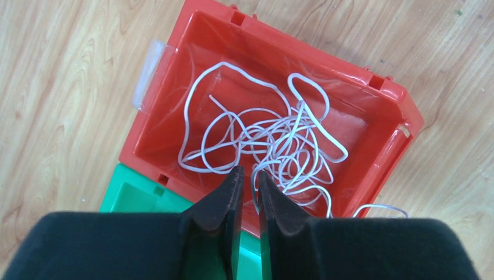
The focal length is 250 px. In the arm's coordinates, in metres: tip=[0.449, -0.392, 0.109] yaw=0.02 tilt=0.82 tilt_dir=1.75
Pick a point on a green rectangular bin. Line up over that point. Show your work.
Green rectangular bin: at (136, 195)
Going straight down, the gripper lands at: (264, 158)
Error right in the image ≈ -0.085 m
Error up in the image ≈ -0.023 m
Image right, in the arm's axes = (cos(yaw), sin(yaw)) = (cos(0.02), sin(0.02)) = (1.000, 0.020)
Image up, in the arm's axes = (-sin(yaw), cos(yaw)) = (-0.020, 1.000)
Move = error right * image right + error up * image up = -0.085 * (1.000, 0.020) + (-0.023) * (-0.020, 1.000) = (-0.085, -0.025) m
Goal = tip + move = (0.449, -0.392) + (-0.085, -0.025) = (0.364, -0.417) m
Distance to move = sqrt((-0.085)^2 + (-0.025)^2) = 0.089 m
Lined up before moving (within 0.02 m)? 0.089 >= 0.02, so no
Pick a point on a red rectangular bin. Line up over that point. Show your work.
Red rectangular bin: at (374, 122)
Going straight down, the gripper lands at: (264, 158)
Error right in the image ≈ 0.090 m
Error up in the image ≈ 0.032 m
Image right, in the arm's axes = (cos(yaw), sin(yaw)) = (cos(0.02), sin(0.02)) = (1.000, 0.020)
Image up, in the arm's axes = (-sin(yaw), cos(yaw)) = (-0.020, 1.000)
Move = error right * image right + error up * image up = 0.090 * (1.000, 0.020) + 0.032 * (-0.020, 1.000) = (0.089, 0.034) m
Goal = tip + move = (0.449, -0.392) + (0.089, 0.034) = (0.538, -0.358) m
Distance to move = sqrt(0.089^2 + 0.034^2) = 0.095 m
Lined up before moving (within 0.02 m)? 0.095 >= 0.02, so no
